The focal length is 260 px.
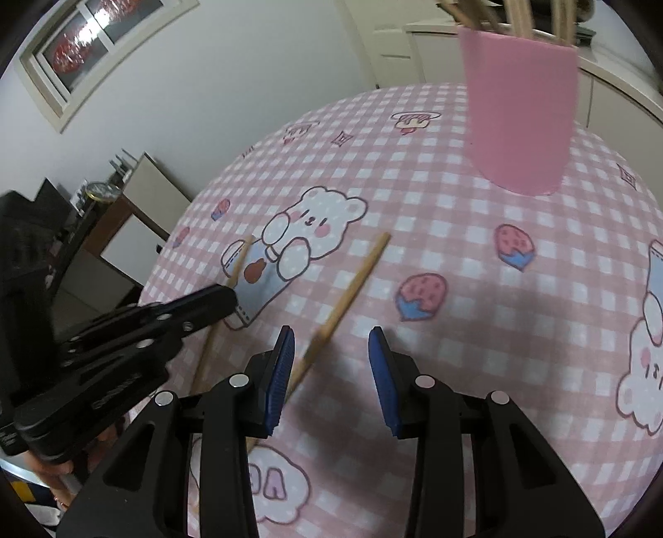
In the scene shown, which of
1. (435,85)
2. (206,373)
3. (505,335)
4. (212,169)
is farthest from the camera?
(212,169)

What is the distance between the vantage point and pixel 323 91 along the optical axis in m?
1.315

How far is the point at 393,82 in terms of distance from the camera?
1.170 meters

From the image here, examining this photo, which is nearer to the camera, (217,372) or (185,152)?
(217,372)

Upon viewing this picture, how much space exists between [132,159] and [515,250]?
1.662 meters

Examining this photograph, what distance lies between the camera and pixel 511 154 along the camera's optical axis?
0.392 ft

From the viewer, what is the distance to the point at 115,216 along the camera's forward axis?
0.693m

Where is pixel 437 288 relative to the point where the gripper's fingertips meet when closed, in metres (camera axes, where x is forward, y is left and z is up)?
(0.002, -0.058, 0.026)

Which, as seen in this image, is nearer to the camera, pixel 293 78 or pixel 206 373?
pixel 206 373

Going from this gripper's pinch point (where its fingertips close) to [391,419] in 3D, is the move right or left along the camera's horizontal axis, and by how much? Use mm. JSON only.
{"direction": "right", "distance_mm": 19}

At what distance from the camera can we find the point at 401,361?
0.308ft

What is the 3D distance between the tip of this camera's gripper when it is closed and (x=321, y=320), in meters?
0.021

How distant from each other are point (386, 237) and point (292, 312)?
0.251 ft

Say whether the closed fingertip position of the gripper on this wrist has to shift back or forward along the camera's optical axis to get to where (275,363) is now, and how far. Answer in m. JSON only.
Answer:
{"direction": "back", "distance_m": 0.038}

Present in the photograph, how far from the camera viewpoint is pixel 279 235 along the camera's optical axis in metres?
0.201

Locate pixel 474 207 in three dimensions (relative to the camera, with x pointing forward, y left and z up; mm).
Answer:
(146, -95, 41)

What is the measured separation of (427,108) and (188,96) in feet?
4.537

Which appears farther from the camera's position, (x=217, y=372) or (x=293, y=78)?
(x=293, y=78)

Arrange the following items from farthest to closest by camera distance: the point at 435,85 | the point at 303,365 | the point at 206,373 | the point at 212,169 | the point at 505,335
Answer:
the point at 212,169
the point at 435,85
the point at 206,373
the point at 303,365
the point at 505,335

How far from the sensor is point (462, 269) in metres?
0.130

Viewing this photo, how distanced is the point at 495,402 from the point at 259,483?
0.132 meters

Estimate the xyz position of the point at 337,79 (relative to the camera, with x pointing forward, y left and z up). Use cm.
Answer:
(128.0, -4.3, 119.2)

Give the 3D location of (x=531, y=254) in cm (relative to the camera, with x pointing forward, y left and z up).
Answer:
(11.6, -11.7, 0.9)

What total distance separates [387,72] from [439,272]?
5.053 ft

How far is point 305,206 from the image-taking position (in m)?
0.208

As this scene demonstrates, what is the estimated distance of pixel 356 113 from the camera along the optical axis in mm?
271

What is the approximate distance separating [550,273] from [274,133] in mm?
362
